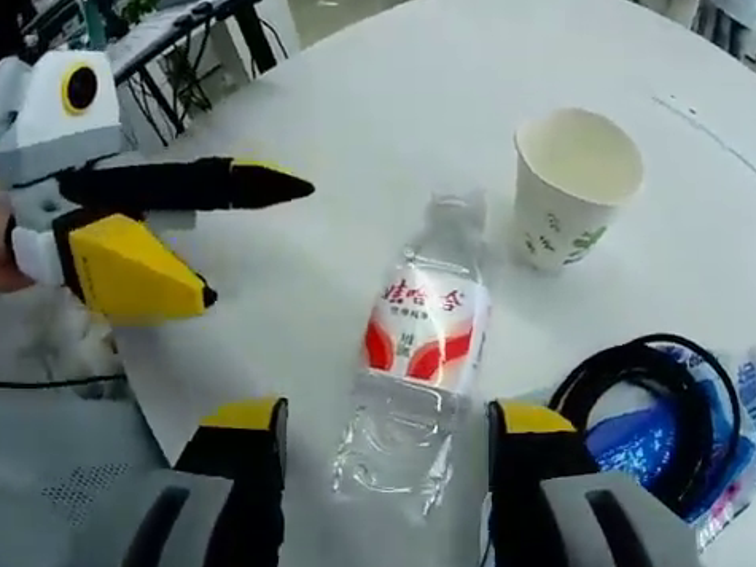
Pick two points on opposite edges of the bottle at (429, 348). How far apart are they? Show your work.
Actual size ~ 4.8 cm
Endpoints: (365, 333), (478, 361)
Size in pixels = sqrt((478 - 365)**2 + (361 - 333)**2) = 116 px
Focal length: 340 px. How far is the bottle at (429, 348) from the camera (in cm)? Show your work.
Distance = focal length * actual size / size in pixels = 340 * 4.8 / 116 = 14.1 cm
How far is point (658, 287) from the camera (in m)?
0.168
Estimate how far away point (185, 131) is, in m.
0.364
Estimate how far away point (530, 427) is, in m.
0.085
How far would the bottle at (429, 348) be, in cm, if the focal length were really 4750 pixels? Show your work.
Distance = focal length * actual size / size in pixels = 4750 * 4.8 / 116 = 196.6 cm
